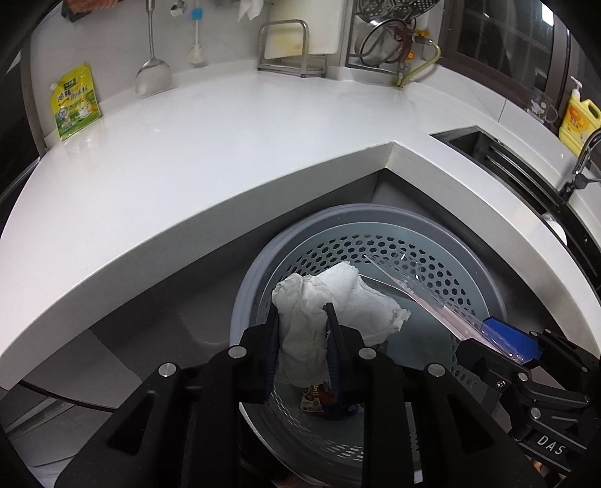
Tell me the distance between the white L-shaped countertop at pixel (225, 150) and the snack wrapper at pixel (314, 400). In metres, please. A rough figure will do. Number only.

0.36

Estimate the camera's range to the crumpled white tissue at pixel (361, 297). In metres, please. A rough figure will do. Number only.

0.13

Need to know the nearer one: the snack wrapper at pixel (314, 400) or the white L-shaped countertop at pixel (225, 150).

white L-shaped countertop

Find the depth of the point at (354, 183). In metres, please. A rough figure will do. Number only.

0.24

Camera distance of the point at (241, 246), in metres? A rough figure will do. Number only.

0.18

